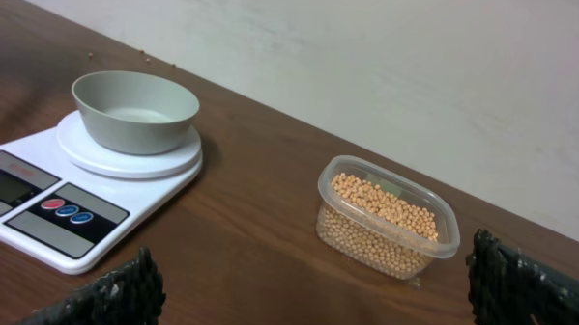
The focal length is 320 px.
**Question:** With the gripper at the image centre, which of its sides is more likely to bump the bowl at (x=138, y=109), left or right?
**Answer:** Left

**Question:** If the robot was trying to centre the white scale at (x=82, y=191), did its aim overshoot to the right?
**Answer:** Yes

